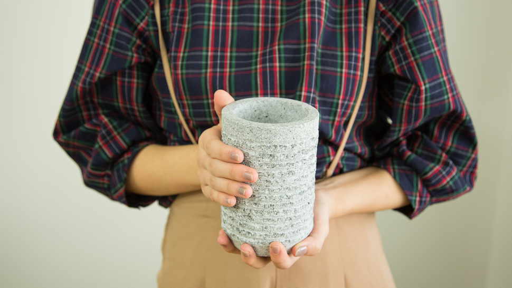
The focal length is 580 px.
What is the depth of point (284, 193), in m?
0.640
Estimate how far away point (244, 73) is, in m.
0.825
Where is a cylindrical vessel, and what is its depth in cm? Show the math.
Position in the image: (276, 169)
Edges: (268, 256), (273, 97)
Size in pixels = √((273 - 268)² + (256 - 97)²) = 159 px
Real size ≈ 17.5 cm
Depth = focal length · real size / size in pixels = 580 · 17.5 / 159 = 63.8 cm
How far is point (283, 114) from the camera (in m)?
0.690
